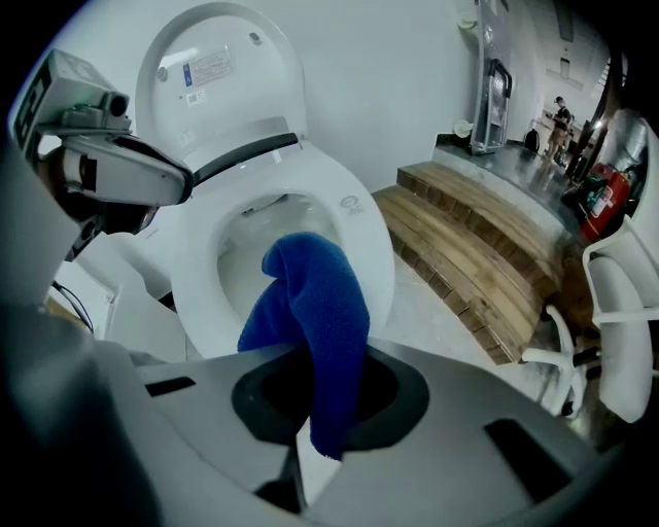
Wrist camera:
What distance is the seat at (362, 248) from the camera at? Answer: Roughly 181 millimeters.
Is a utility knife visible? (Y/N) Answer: N.
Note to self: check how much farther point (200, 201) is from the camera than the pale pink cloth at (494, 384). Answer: Not visible.
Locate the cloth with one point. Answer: (314, 299)
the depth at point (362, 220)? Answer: Roughly 201 millimeters.
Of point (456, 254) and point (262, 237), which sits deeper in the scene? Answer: Point (456, 254).
